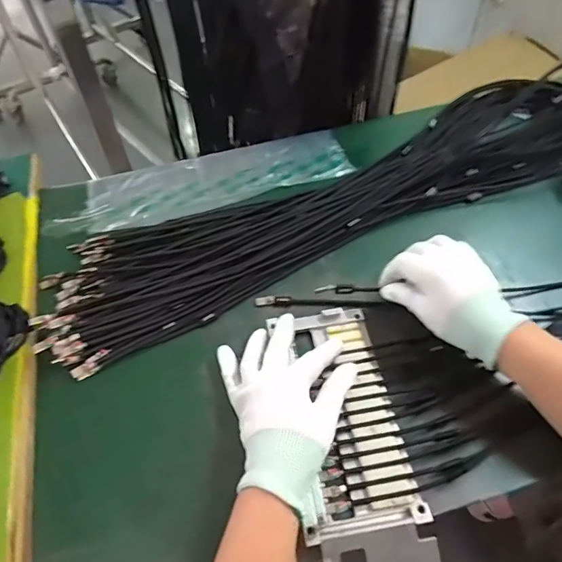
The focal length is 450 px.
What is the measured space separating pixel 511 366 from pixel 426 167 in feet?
0.92

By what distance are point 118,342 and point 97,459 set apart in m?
0.11

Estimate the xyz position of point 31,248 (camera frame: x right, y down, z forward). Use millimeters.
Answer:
(-290, -37, 522)

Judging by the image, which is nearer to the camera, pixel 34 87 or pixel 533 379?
pixel 533 379

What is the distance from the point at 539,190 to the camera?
54.9 cm

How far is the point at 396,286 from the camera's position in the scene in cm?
44.2

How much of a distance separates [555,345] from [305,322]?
0.22 metres

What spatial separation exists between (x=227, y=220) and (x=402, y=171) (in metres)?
0.22

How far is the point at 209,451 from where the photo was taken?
0.41 m

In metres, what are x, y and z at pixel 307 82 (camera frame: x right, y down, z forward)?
(0.035, -0.264, 0.598)

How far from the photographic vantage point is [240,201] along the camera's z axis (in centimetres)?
57.4

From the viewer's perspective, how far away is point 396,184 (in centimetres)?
54.9

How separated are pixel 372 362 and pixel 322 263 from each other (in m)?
0.14

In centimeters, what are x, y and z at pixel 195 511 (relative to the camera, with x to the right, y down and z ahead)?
(-7.3, 19.7, 38.5)

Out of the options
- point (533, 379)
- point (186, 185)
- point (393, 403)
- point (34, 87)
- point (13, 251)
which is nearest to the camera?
point (533, 379)

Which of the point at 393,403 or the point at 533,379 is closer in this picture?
the point at 533,379

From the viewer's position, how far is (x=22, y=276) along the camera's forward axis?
1.625 feet

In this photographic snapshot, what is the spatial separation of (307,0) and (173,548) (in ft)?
1.88

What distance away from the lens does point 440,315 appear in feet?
1.34

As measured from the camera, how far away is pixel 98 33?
82.02 inches

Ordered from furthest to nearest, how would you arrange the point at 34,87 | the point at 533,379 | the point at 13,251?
the point at 34,87, the point at 13,251, the point at 533,379

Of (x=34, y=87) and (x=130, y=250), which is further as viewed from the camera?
(x=34, y=87)

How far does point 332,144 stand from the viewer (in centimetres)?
63.3
